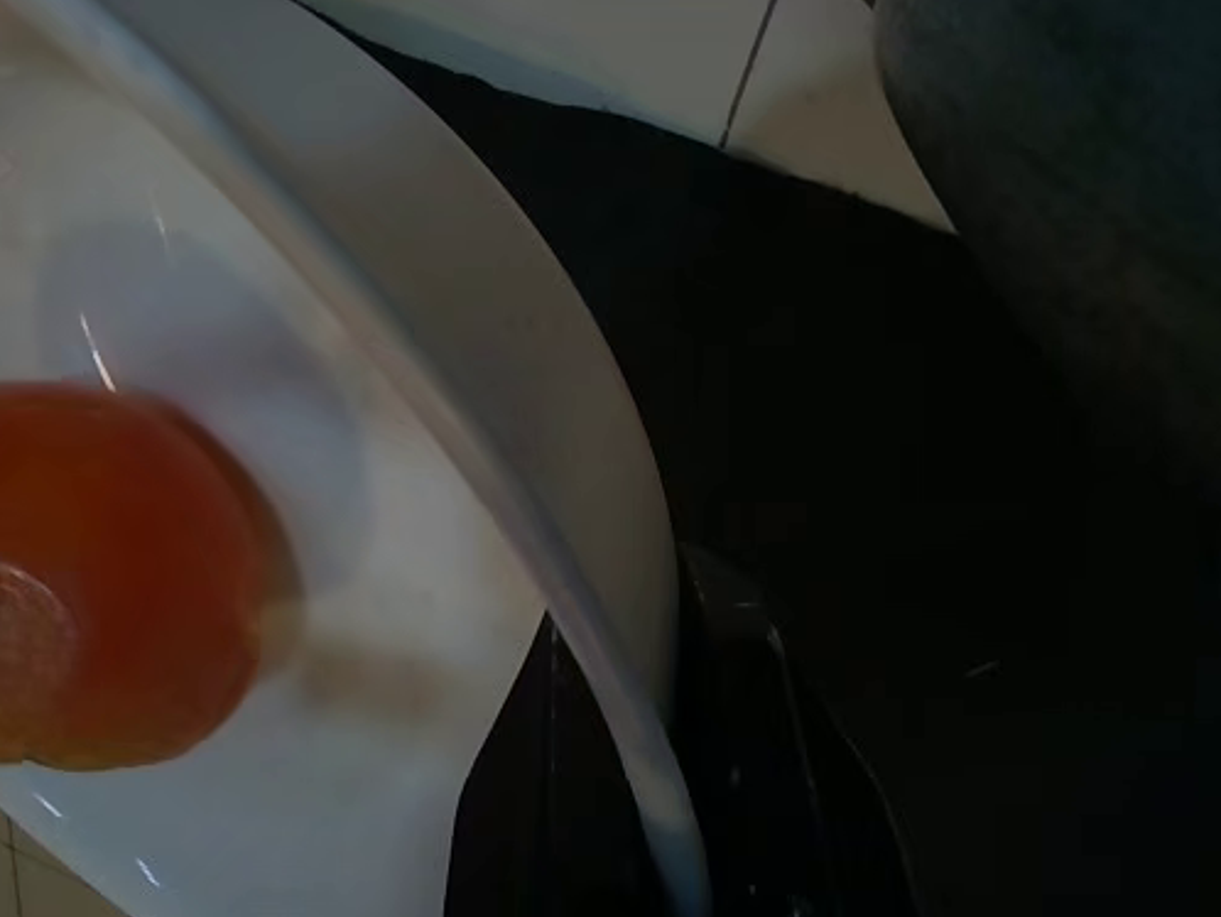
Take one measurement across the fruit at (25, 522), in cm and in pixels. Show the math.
Real size ≈ 4.6 cm
Edges: (25, 383), (25, 758)
Size in pixels = 758 − 383 = 375 px
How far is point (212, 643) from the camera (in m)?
0.13
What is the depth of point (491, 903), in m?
0.06
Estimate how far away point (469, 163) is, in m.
0.08
